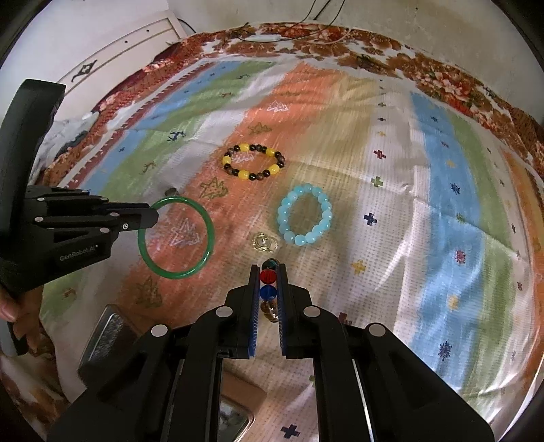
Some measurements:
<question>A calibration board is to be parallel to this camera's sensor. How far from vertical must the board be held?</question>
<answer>61 deg</answer>
